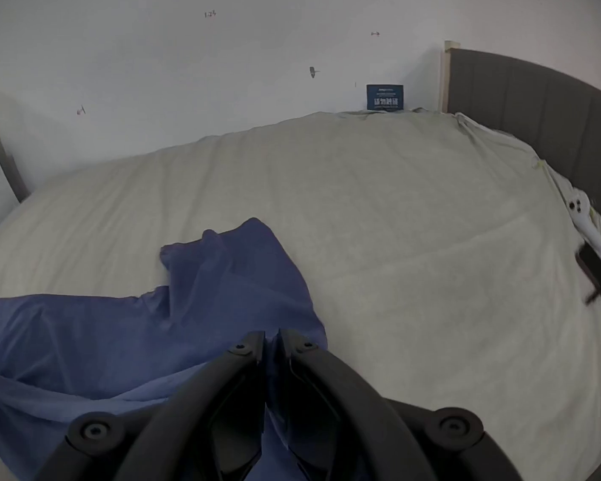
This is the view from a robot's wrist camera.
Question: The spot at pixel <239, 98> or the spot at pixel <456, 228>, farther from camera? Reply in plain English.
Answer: That would be the spot at pixel <239, 98>.

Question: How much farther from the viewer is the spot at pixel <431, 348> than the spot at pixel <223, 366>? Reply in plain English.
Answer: Looks like 13.1 cm.

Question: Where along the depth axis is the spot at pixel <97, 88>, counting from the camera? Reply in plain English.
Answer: That's 59.1 cm.

